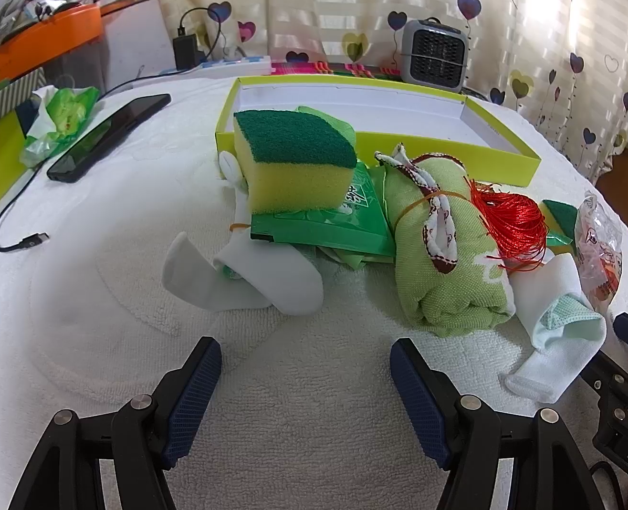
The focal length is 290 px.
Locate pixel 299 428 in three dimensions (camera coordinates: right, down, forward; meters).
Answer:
(-0.005, 0.065, 0.097)

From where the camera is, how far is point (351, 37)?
0.48 metres

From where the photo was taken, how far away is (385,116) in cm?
28.5

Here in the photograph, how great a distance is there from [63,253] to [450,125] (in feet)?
1.27

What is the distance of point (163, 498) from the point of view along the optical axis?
40mm

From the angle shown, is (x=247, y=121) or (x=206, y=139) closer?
(x=247, y=121)

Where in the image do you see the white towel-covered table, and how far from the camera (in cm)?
(83, 286), 13.0 cm

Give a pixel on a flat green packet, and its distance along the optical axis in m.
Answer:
[330, 223], 0.134 m

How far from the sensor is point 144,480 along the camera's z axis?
0.137ft

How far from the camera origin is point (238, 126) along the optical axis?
0.416 feet

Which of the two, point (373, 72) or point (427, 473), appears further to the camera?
point (373, 72)

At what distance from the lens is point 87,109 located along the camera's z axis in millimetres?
278

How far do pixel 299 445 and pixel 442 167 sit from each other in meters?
0.15

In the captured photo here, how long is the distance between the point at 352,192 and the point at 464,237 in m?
0.07

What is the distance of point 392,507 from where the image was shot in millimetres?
75

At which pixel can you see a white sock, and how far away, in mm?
(259, 276), 115 mm

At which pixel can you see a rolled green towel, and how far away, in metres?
[446,258], 0.098 metres

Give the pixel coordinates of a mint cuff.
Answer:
(559, 339)

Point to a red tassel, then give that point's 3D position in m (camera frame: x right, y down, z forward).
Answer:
(514, 223), at (0.106, -0.018, 0.130)

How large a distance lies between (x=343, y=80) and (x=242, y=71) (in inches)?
9.41

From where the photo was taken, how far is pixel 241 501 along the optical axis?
0.08 metres

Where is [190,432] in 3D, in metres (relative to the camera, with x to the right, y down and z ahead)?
(-0.039, 0.056, 0.074)
